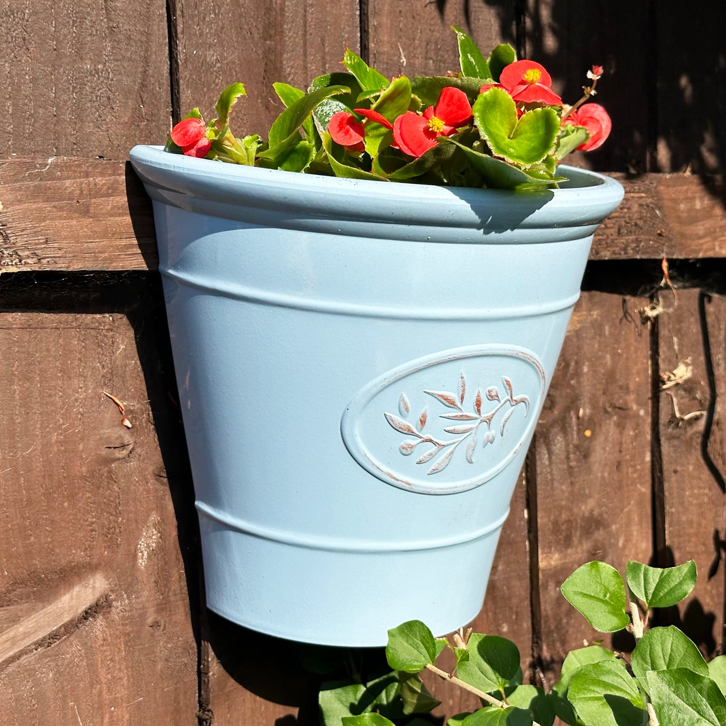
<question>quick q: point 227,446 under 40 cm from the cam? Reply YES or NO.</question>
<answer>NO</answer>
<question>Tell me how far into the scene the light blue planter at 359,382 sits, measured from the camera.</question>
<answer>70.5 cm</answer>
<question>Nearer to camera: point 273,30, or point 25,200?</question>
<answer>Point 25,200</answer>
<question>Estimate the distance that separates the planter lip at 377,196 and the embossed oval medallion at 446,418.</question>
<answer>14.5 cm</answer>
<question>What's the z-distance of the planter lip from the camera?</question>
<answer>66.0 cm</answer>
